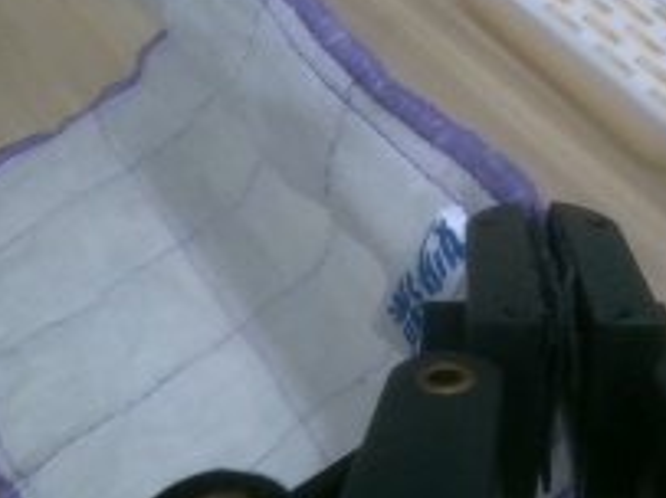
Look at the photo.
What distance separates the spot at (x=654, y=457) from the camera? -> 0.068 meters.
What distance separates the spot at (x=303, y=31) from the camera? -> 0.165 meters.
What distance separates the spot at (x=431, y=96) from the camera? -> 0.297 meters.
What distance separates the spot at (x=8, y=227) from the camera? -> 0.301 meters.
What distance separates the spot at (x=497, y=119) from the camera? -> 0.287 meters.
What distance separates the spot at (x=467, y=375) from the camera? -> 0.069 meters.
